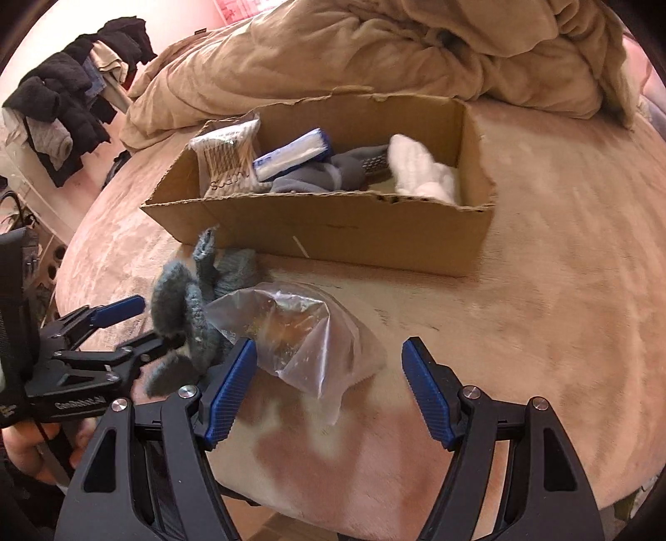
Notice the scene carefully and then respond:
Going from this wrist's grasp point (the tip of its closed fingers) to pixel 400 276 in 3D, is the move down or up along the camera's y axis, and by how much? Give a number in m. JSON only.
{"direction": "up", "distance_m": 0.034}

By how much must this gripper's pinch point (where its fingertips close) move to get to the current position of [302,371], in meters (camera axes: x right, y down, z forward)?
(-0.013, 0.009, -0.018)

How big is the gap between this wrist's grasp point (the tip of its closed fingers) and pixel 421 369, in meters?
0.052

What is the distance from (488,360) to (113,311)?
287mm

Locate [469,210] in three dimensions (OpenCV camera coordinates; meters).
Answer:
(0.061, -0.027, 0.098)

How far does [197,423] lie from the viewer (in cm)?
6.4

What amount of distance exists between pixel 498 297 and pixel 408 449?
10.6cm

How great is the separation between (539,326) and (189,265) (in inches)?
10.99

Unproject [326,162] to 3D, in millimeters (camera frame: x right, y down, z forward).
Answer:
(-2, -80, 173)

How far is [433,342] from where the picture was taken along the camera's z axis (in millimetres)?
136

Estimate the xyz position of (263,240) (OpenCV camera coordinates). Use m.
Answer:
(-0.045, -0.022, 0.172)

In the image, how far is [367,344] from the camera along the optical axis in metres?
0.142

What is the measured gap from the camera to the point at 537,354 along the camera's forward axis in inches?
4.36

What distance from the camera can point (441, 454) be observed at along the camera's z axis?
10.5cm

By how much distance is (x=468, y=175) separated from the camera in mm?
151

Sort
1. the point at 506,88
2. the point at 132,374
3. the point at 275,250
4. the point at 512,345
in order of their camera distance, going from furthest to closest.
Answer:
the point at 506,88 → the point at 275,250 → the point at 512,345 → the point at 132,374

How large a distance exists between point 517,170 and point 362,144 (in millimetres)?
152

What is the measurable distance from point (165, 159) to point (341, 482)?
56.9 cm

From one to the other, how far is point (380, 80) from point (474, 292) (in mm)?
303

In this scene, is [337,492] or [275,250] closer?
[337,492]

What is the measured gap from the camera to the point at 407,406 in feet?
0.407

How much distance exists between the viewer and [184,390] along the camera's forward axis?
2.86 inches

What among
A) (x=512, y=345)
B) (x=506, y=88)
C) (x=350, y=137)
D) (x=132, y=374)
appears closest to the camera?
(x=132, y=374)

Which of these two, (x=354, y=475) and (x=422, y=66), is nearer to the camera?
(x=354, y=475)

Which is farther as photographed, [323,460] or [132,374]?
[323,460]

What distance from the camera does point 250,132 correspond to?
19.9cm

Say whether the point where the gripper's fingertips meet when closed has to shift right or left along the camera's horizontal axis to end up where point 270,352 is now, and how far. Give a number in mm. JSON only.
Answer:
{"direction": "left", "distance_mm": 29}
